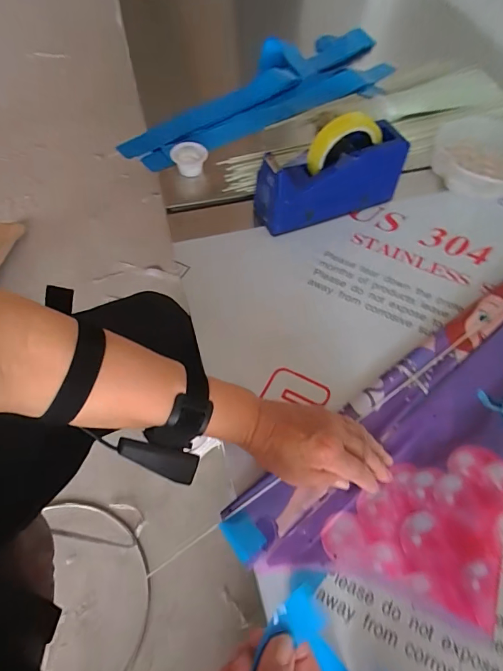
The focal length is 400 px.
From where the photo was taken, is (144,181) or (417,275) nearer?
(417,275)

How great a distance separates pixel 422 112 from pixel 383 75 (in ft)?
0.416

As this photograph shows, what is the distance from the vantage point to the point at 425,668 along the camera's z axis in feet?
1.076

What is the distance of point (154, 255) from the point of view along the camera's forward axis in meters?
1.079

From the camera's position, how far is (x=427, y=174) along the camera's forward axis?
0.647m

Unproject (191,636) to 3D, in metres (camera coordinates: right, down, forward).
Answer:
(-0.106, 0.534, 0.705)

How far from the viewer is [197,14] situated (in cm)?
101.3

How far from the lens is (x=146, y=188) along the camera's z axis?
4.215 feet

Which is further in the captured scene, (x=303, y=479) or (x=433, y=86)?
(x=433, y=86)

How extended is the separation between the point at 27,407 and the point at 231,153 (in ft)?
1.753

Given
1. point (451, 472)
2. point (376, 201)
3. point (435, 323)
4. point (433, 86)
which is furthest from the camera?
point (433, 86)

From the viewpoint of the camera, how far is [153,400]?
31.9 cm

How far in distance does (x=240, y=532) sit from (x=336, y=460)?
0.112 meters

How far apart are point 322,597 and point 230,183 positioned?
54.4 cm

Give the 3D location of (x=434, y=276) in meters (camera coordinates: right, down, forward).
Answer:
(0.247, -0.080, 0.536)

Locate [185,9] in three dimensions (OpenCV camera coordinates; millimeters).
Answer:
(-166, -821, 1002)

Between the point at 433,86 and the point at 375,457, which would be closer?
the point at 375,457

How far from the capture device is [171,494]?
2.651ft

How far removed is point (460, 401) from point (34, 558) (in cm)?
46.0

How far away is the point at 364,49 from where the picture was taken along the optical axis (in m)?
0.794

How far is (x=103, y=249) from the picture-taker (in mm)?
1104

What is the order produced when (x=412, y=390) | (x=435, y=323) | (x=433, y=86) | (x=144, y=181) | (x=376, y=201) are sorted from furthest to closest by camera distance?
(x=144, y=181)
(x=433, y=86)
(x=376, y=201)
(x=435, y=323)
(x=412, y=390)

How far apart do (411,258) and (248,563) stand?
43.2cm
